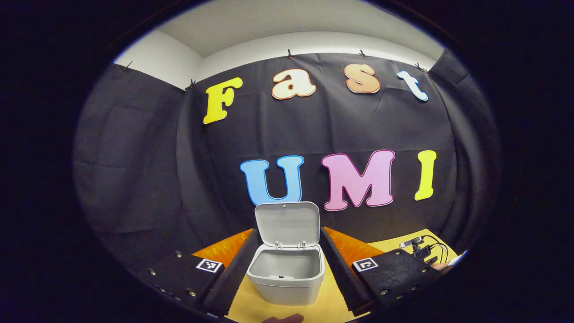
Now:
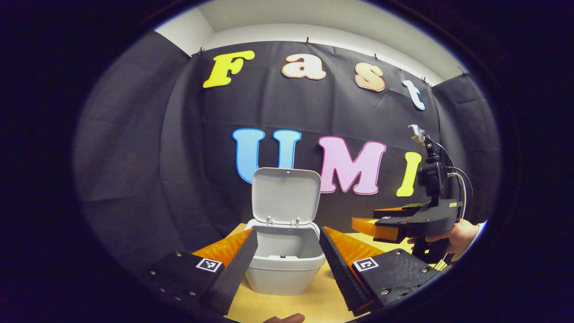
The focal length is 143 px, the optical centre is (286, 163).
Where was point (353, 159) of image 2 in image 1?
[361, 174]
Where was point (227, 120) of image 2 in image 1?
[232, 154]
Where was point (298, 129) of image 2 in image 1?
[300, 153]
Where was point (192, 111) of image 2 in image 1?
[200, 147]
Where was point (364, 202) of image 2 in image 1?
[381, 213]
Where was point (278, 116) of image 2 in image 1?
[278, 143]
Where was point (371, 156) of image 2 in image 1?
[379, 166]
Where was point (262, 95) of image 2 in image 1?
[258, 124]
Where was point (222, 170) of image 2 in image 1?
[239, 199]
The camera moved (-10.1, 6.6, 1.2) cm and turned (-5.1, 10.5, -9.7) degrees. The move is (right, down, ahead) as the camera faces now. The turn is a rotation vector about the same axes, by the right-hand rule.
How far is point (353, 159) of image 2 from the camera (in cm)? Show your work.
In image 1: (361, 174)
Lens distortion: too large to triangulate
Depth by eye ≈ 64.3 cm
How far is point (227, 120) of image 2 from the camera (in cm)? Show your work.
In image 1: (232, 154)
Lens distortion: too large to triangulate
Depth by eye ≈ 66.5 cm
